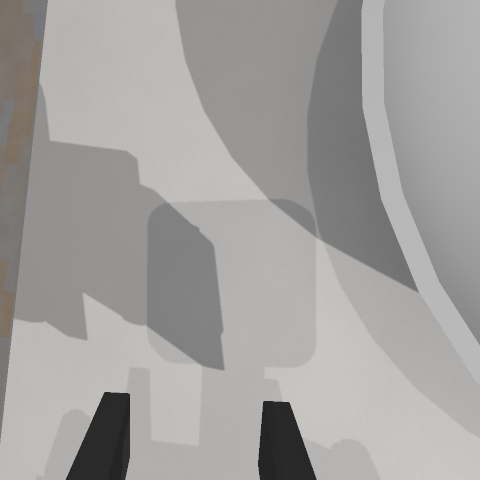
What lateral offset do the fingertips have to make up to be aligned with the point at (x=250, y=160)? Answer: Looks like 13 millimetres to the right.
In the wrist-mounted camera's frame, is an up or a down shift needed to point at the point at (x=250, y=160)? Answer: Up, in the image.
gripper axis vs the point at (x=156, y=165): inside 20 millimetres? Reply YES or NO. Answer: NO
